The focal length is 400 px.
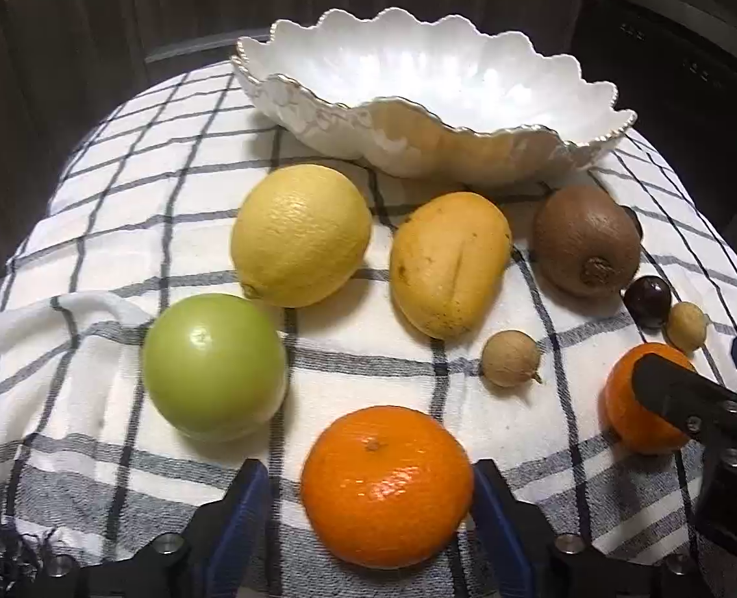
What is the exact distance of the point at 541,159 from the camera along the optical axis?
0.598ft

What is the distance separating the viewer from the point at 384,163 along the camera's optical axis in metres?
0.203

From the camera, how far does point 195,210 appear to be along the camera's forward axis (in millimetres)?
214

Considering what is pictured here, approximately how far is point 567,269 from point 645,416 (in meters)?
0.077

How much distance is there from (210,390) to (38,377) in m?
0.117

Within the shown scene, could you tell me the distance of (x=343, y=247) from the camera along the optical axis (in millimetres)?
148

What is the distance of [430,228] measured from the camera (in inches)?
6.40

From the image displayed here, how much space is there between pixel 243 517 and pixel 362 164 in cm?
21.2

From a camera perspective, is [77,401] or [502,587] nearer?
[502,587]

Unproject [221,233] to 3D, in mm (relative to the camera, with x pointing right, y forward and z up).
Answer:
(-78, 202, 37)

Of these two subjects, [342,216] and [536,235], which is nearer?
[342,216]

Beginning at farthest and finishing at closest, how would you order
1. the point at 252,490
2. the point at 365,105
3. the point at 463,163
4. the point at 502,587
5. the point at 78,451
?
1. the point at 463,163
2. the point at 365,105
3. the point at 78,451
4. the point at 252,490
5. the point at 502,587

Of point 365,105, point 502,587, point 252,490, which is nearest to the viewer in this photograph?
point 502,587

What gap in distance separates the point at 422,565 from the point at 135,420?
119 millimetres

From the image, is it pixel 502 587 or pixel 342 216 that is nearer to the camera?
pixel 502 587

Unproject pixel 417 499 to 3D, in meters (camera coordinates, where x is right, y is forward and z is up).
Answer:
(0.012, 0.085, -0.047)

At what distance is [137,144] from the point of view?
10.77 inches

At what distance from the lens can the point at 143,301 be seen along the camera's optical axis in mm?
170

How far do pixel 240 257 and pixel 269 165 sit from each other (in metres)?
0.128

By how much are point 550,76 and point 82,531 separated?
44.3 centimetres

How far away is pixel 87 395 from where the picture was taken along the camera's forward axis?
135 millimetres

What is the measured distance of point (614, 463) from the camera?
5.09 inches

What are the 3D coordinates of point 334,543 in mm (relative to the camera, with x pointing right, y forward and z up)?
(-9, 86, -61)
